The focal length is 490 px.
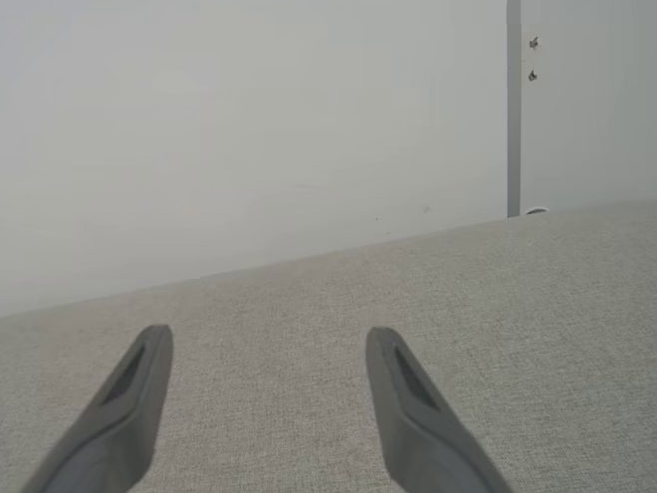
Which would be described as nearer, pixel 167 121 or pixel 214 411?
pixel 214 411

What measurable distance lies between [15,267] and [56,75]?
0.872 feet

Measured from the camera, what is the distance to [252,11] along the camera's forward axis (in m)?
0.532

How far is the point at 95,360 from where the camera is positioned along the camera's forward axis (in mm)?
351

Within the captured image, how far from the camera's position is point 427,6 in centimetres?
55.6

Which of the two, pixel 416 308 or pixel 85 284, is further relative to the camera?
pixel 85 284

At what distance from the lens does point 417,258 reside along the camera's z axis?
423mm

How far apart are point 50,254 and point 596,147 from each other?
2.396 ft

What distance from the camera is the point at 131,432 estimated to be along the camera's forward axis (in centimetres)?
7.8

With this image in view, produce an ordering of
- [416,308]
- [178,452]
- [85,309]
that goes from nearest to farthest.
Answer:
[178,452] → [416,308] → [85,309]

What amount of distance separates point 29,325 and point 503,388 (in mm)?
411

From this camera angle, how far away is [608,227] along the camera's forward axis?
17.10 inches

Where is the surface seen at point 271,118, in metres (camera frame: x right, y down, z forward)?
(-0.068, -0.151, 0.582)

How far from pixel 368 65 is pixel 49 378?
18.01 inches

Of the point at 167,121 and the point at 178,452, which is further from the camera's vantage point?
the point at 167,121

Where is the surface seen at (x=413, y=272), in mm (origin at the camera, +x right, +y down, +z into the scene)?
(65, 21, 399)

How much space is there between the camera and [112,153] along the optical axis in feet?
1.879

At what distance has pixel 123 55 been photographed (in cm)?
52.9

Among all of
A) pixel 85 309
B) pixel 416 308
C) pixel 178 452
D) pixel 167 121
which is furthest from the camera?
pixel 167 121

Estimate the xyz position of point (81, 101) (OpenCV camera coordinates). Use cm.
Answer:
(-28.6, -16.9, 54.2)

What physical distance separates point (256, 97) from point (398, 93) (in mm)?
165

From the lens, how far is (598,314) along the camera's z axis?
32.4cm

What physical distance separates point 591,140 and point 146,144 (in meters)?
0.564
